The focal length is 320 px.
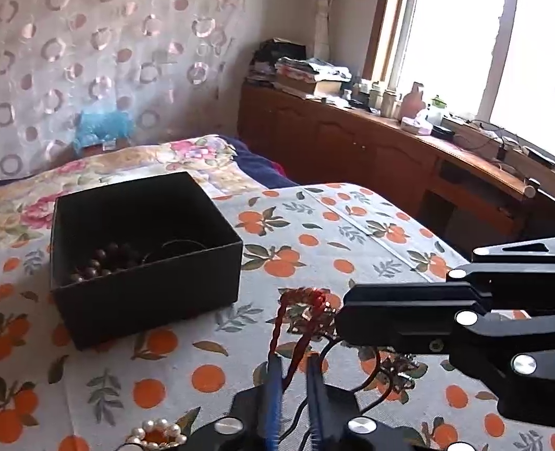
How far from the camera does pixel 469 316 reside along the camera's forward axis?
87 millimetres

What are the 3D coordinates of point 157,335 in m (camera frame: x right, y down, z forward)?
(-0.084, 0.073, 0.201)

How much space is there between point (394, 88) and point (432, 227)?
3.199ft

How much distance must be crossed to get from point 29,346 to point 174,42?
207.4cm

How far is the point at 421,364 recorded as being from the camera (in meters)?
0.209

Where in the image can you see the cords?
[310,338]

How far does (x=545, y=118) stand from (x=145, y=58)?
2244mm

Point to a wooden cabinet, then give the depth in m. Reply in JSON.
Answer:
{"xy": [399, 159], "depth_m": 1.347}

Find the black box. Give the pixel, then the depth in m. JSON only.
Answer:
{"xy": [144, 253], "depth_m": 0.263}

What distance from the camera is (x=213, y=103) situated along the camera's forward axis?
211.0 centimetres

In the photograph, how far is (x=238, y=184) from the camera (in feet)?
3.774

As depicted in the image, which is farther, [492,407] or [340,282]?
[340,282]

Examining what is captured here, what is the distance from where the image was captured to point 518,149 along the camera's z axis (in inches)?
47.02

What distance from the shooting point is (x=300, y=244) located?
1.057 ft

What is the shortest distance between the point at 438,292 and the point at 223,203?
0.951 feet

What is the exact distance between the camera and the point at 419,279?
302 millimetres

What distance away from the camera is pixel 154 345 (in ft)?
0.633

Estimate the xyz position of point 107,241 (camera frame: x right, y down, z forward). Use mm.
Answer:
(-160, 9, 273)

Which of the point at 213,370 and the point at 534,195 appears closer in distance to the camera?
the point at 213,370

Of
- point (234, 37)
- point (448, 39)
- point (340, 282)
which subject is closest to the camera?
point (340, 282)
